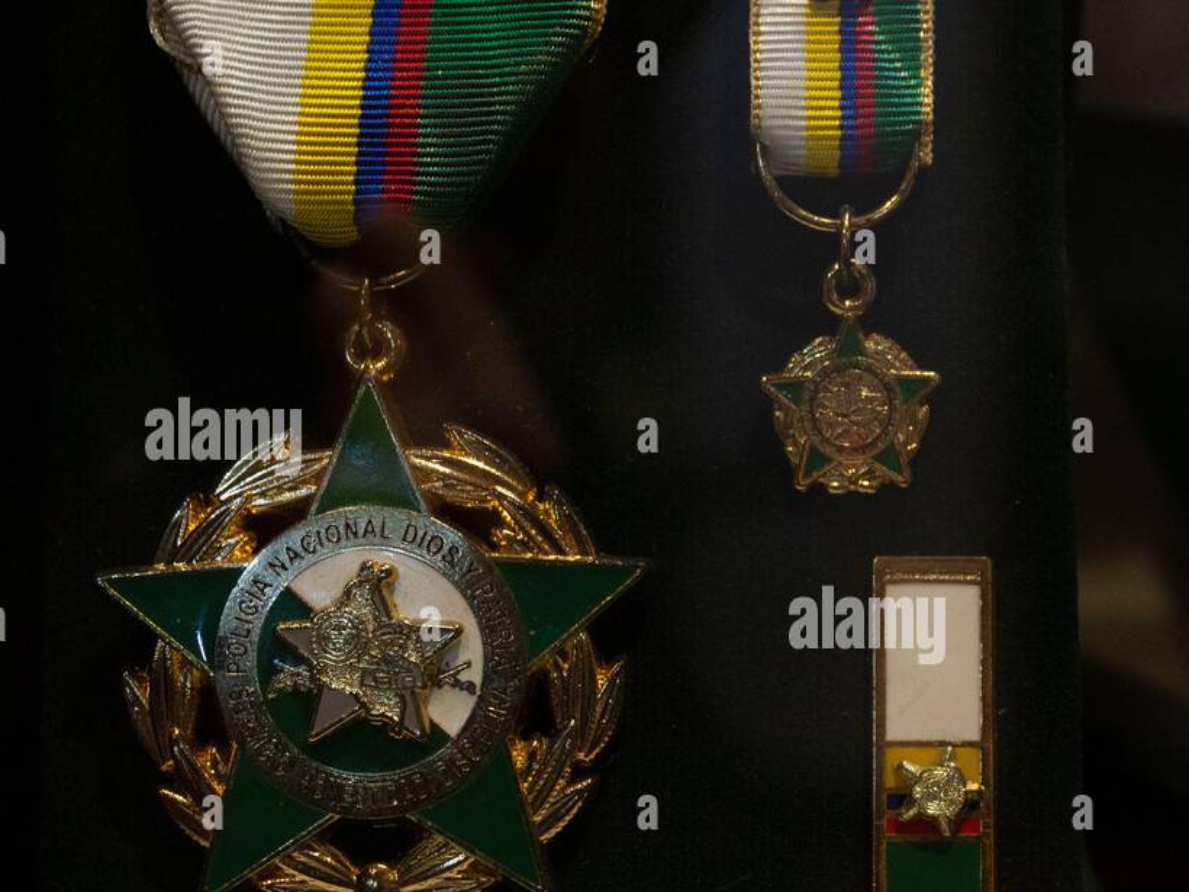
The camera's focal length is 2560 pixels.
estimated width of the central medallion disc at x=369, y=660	2.7 centimetres
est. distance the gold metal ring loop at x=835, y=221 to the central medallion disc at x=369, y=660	5.6 centimetres
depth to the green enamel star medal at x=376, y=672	21.9 centimetres
